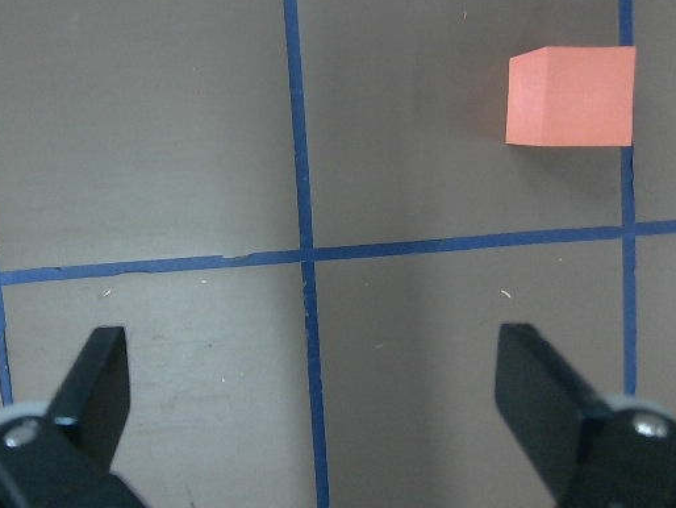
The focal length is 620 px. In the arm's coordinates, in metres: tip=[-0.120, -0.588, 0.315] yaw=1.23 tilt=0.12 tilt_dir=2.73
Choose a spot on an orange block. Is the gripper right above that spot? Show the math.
Orange block: at (570, 94)
Spot straight below the gripper: (289, 208)
Offset right in the image ≈ 0.181 m
Offset up in the image ≈ 0.078 m
Image right, in the arm's axes = (cos(yaw), sin(yaw)) = (cos(1.23), sin(1.23)) = (0.334, 0.942)
Image up, in the arm's axes = (-sin(yaw), cos(yaw)) = (-0.942, 0.334)
Move = offset right × image right + offset up × image up = 0.181 × (0.334, 0.942) + 0.078 × (-0.942, 0.334) = (-0.013, 0.197) m
Goal = tip + move = (-0.120, -0.588) + (-0.013, 0.197) = (-0.133, -0.391) m
Distance to move = √((-0.013)² + 0.197²) = 0.197 m
Lined up (within 0.02 m)? 0.197 ≥ 0.02, so no
